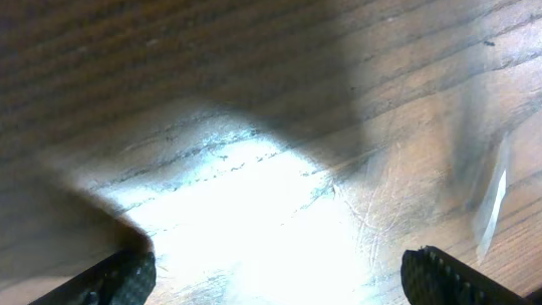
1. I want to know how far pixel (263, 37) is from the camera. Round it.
3 inches
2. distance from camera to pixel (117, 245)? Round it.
4 inches
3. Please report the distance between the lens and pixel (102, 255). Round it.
4 inches
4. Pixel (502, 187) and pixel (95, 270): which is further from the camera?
pixel (502, 187)
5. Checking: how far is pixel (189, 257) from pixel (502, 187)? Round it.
5 inches
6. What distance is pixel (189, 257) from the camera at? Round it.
4 inches
